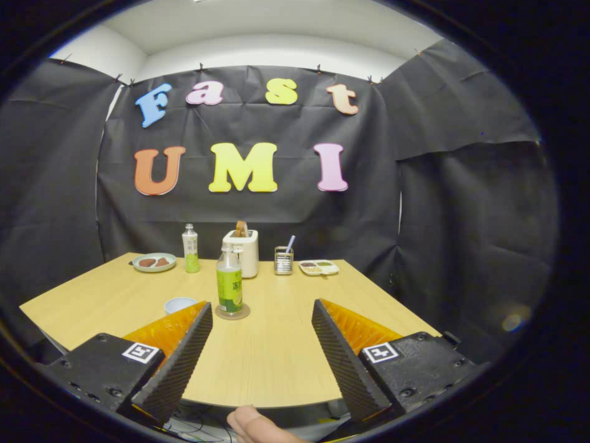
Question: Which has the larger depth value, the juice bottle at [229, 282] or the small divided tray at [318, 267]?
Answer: the small divided tray

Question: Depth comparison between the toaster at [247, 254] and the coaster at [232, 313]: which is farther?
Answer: the toaster

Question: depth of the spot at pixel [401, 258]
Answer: 1061 millimeters

